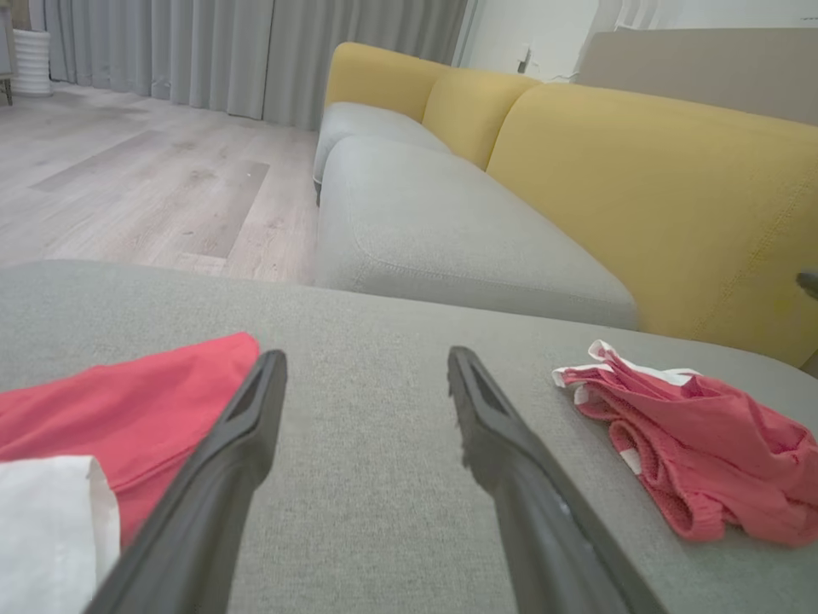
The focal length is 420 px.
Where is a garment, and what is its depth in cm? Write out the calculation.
Pixel: (729, 466)
Opposite edges: (647, 489), (756, 402)
Size in pixels = √((756 - 647)² + (489 - 402)²) = 139 px
Physical size ≈ 8.7 cm
Depth = focal length · physical size / size in pixels = 420 · 8.7 / 139 = 26.3 cm
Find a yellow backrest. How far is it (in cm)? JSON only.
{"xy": [715, 199], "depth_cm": 68.4}
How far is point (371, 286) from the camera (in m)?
0.655
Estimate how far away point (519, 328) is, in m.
0.457
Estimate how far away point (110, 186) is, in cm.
153.8
